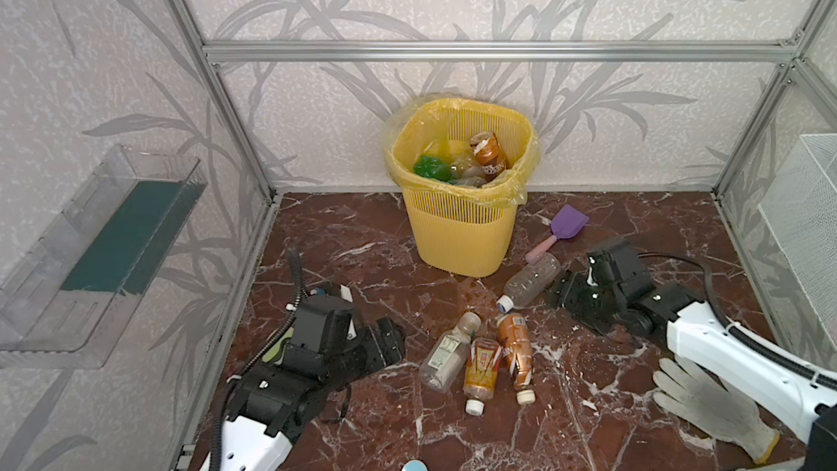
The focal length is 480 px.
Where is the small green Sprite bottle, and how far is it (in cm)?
(433, 167), 100.2 cm
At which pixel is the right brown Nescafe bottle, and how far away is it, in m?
(491, 157), 1.009 m
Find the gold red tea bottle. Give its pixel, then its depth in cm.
(482, 362), 88.0 cm
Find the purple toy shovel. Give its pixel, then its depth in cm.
(568, 222), 116.9 cm
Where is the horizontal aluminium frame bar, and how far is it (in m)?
(217, 50), 0.963 m
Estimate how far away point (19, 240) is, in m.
0.600
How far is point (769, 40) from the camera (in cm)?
97.1
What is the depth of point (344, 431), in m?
0.853
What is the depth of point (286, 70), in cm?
102.0
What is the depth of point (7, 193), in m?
0.581
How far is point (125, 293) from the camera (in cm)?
61.4
